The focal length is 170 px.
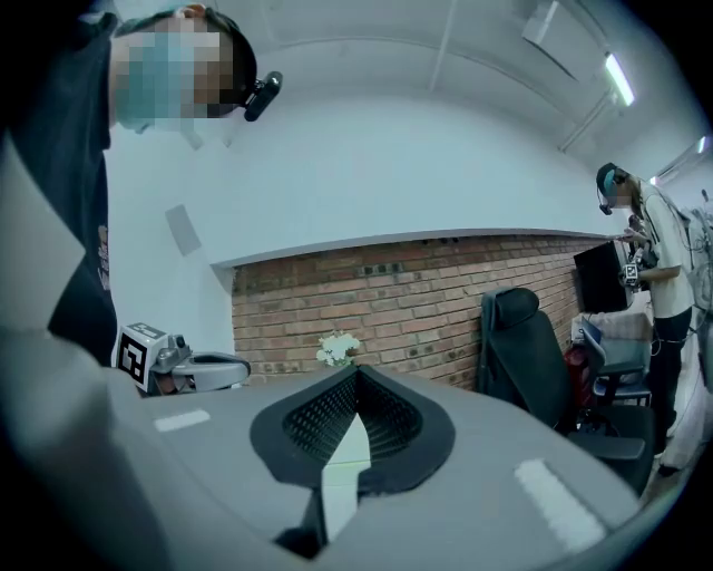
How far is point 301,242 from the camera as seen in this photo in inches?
26.52

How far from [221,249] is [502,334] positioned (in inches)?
52.18

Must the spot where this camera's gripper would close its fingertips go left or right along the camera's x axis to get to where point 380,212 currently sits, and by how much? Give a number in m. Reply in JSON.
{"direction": "right", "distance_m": 0.112}

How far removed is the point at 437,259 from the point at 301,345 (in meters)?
0.80

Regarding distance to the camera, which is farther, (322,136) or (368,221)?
(322,136)

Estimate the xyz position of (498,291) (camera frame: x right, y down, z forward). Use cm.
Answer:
(66.6, 3.7, 65.0)

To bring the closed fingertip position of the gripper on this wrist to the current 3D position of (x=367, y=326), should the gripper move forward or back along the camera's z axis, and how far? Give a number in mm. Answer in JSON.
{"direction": "forward", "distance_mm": 647}

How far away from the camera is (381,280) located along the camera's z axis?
0.80m

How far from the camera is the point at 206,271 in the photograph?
646mm

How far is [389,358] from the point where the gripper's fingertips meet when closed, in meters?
0.69

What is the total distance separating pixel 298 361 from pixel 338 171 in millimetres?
950

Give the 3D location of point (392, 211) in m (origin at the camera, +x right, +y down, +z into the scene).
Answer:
(0.161, -0.324, 0.706)

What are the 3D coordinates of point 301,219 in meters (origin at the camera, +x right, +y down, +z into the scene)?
(-0.244, -0.285, 0.693)

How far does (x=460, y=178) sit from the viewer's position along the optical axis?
76.1 cm

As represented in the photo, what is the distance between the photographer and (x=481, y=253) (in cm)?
83.1

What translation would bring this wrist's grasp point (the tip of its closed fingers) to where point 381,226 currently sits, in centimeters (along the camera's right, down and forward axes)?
(11.3, -29.6, 58.4)

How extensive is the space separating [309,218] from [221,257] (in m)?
0.46

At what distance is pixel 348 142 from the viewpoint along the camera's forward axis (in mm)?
800

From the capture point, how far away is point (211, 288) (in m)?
0.66

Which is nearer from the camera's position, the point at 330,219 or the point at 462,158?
the point at 330,219

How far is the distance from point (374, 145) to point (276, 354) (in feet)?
4.04

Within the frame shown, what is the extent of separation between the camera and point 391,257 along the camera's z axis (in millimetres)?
824

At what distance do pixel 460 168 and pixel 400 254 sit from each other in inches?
25.93

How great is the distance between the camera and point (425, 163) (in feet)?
2.55
